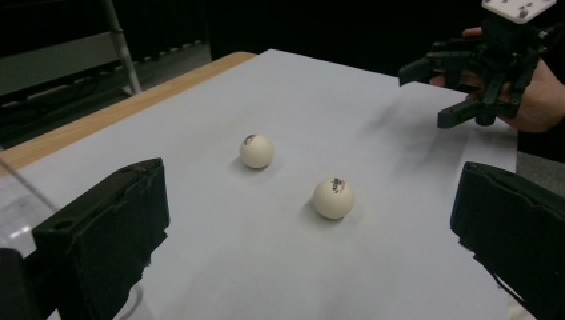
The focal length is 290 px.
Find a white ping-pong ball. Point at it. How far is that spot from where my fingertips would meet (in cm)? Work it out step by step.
Where the fingertips would meet: at (307, 179), depth ≈ 11.4 cm
White ping-pong ball: at (335, 195), depth ≈ 26.8 cm
Forward = object depth - fingertip depth = 26.8 - 11.4 = 15.4 cm
Right of the fingertips ≈ 3.9 cm
Down from the fingertips ≈ 2.5 cm
Straight-line distance = √(forward² + right² + down²) = √(15.4² + 3.9² + 2.5²) = 16.1 cm
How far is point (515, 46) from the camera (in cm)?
29.8
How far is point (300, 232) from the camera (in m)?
0.279
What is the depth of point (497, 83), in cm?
30.0
